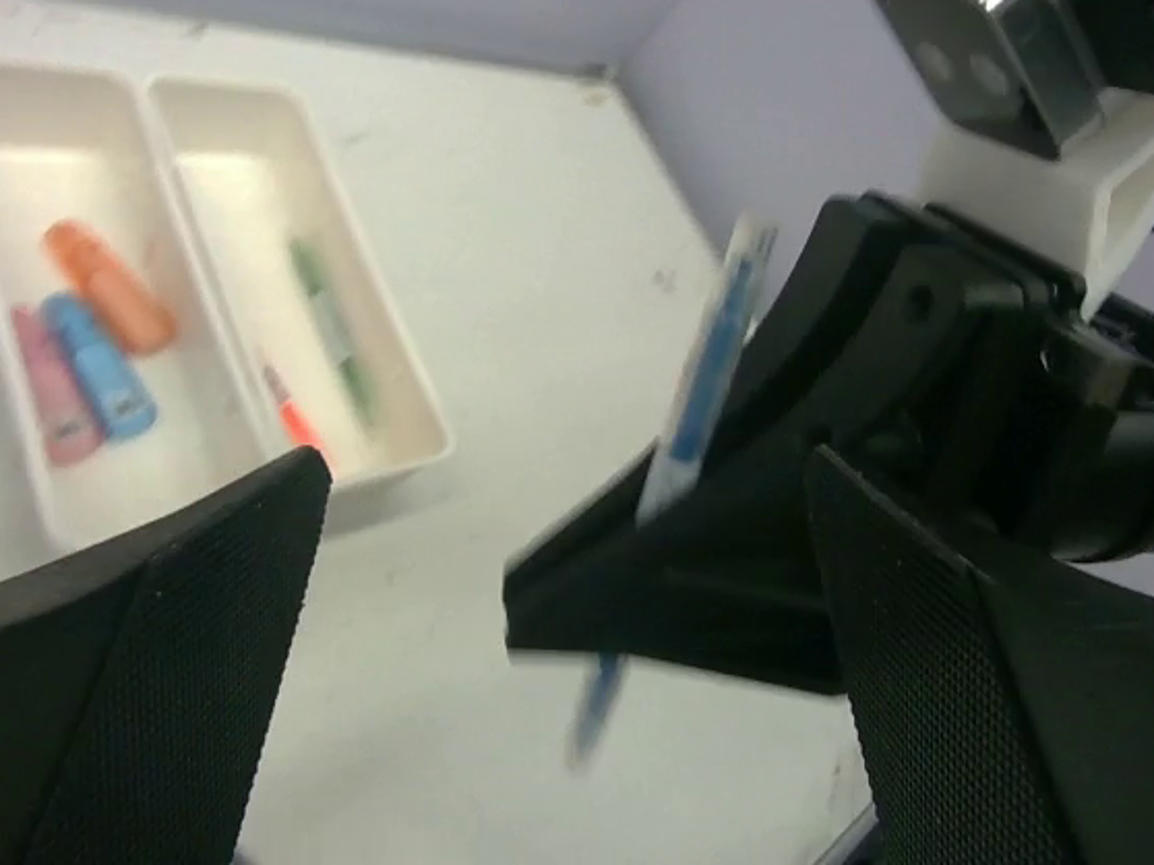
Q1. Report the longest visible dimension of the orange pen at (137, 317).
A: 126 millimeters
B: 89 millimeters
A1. B: 89 millimeters

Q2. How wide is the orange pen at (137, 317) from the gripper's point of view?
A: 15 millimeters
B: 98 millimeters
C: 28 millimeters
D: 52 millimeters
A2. C: 28 millimeters

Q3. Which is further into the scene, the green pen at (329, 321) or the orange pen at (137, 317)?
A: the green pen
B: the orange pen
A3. A: the green pen

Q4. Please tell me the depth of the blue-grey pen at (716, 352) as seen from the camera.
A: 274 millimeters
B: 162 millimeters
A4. B: 162 millimeters

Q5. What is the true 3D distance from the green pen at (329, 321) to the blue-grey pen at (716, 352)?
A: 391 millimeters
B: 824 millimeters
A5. A: 391 millimeters

